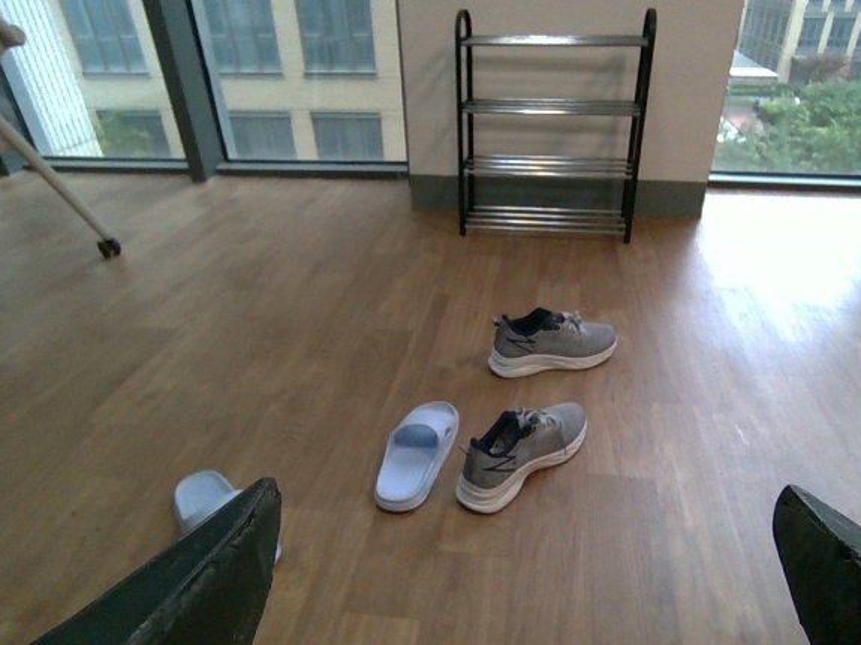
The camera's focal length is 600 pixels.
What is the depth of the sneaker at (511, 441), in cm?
83.4
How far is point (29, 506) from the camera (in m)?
0.799
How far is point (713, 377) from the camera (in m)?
1.065
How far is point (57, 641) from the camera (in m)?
0.065
